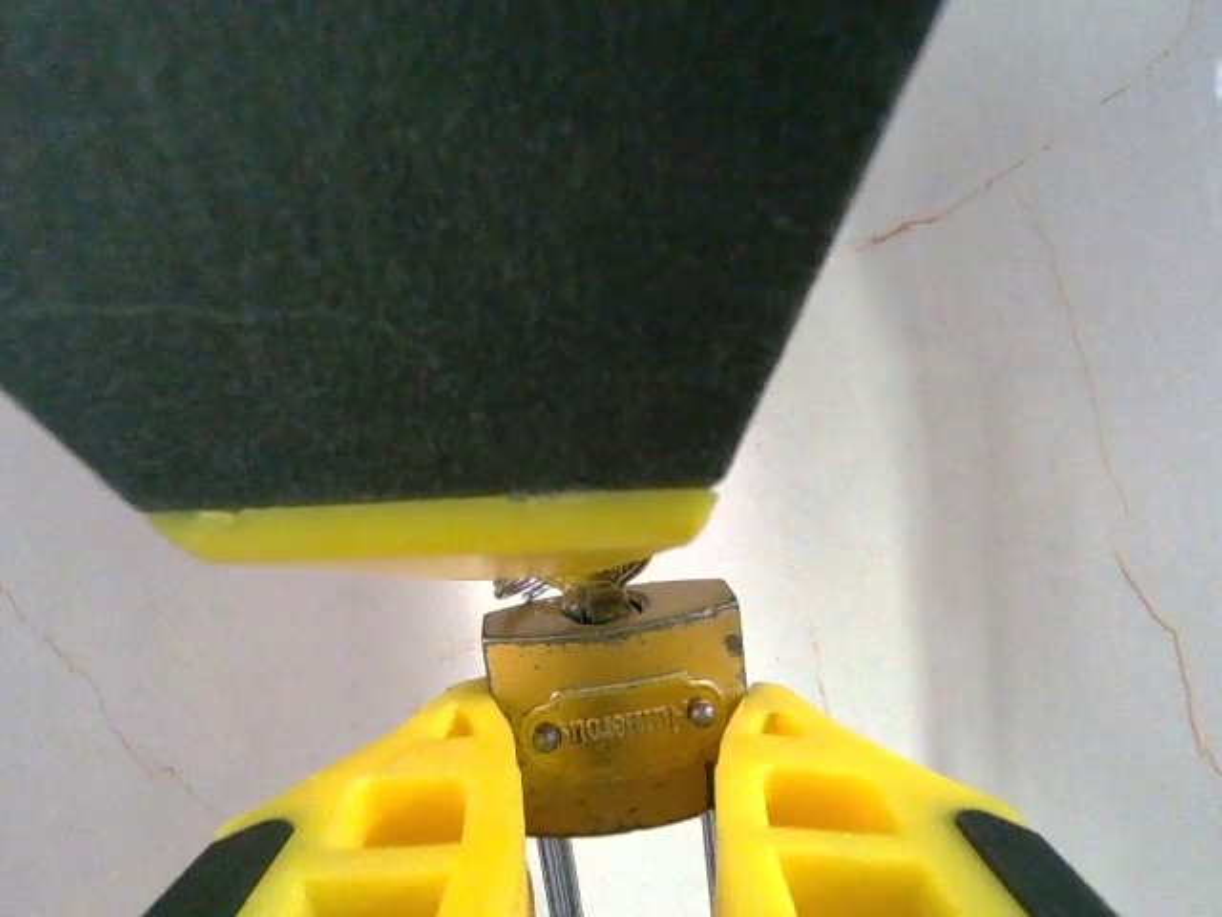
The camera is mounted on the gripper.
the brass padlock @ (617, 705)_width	0.03 m
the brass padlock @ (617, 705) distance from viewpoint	0.08 m
